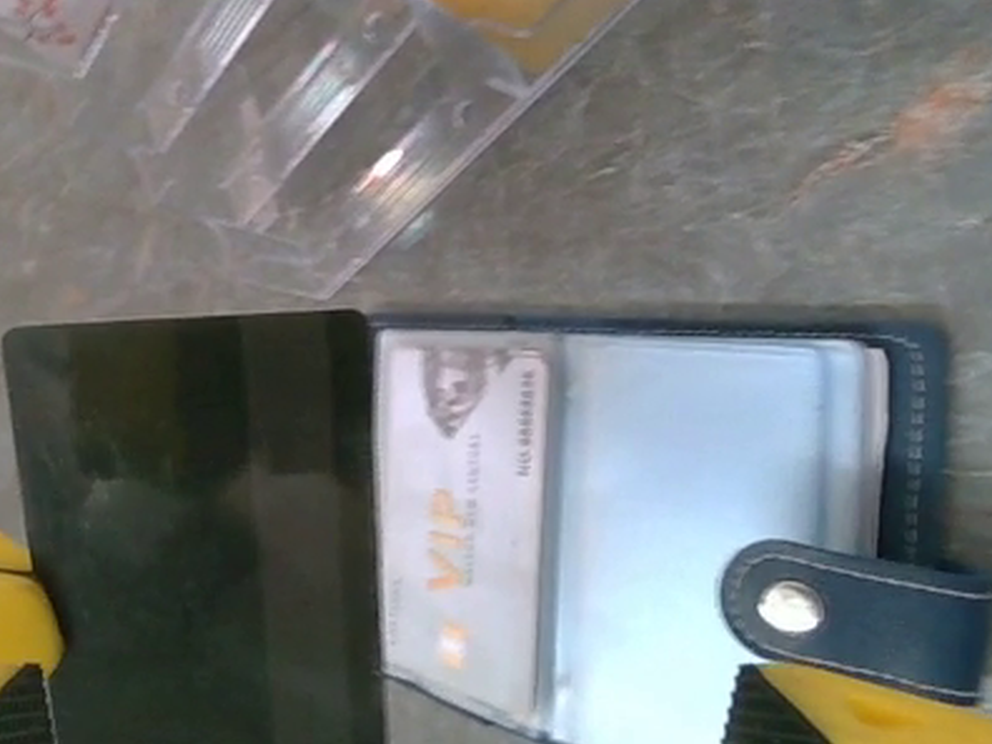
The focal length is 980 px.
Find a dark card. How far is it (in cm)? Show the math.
Pixel: (211, 562)
Edges: (38, 577), (373, 555)
Size in pixels = sqrt((373 - 38)^2 + (577 - 555)^2) = 336 px
True size: about 5.2 cm
Depth = focal length * true size / size in pixels = 980 * 5.2 / 336 = 15.2 cm
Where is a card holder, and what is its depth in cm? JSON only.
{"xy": [712, 499], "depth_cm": 19.7}
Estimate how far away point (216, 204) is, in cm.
30.4
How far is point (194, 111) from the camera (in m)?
0.291
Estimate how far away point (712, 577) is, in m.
0.197
